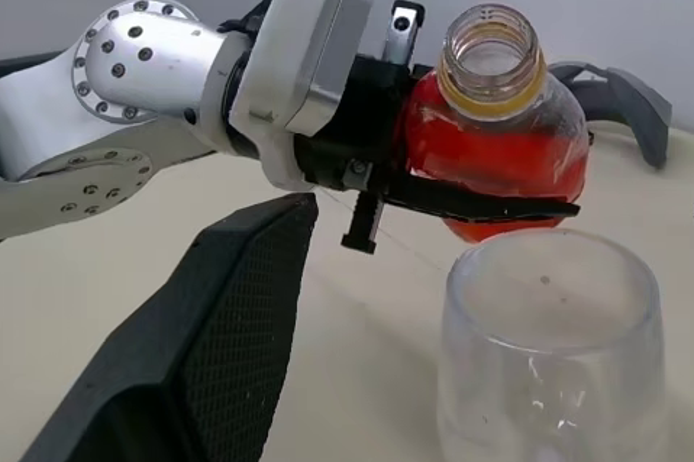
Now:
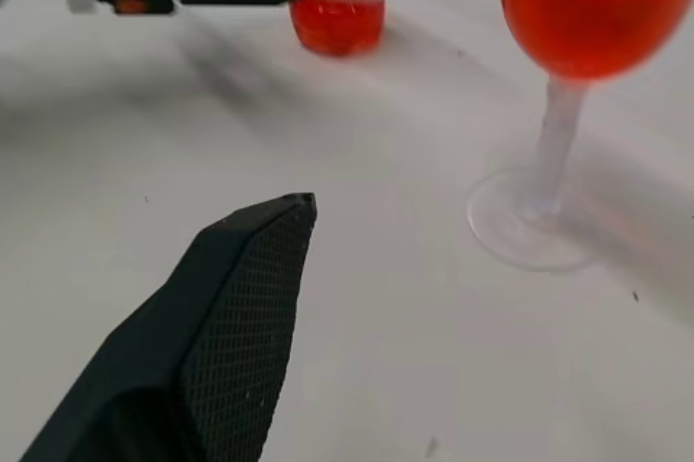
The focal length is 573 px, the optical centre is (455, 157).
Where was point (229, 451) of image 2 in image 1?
on the gripper
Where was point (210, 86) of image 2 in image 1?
hidden
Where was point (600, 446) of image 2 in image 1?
out of view
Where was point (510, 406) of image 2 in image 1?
out of view
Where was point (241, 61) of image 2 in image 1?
hidden
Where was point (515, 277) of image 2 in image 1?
out of view
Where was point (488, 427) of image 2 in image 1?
out of view
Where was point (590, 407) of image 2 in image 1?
out of view
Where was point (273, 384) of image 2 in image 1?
on the gripper
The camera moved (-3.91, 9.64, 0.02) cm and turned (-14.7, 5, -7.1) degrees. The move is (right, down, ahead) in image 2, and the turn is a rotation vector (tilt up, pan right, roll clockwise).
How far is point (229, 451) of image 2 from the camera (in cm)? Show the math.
Same point in image 1: it moves with the camera, so can't triangulate
Depth by eye ≈ 6.6 cm
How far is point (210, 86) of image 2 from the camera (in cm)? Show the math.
Same point in image 1: hidden, so can't triangulate
Depth by eye ≈ 32.9 cm
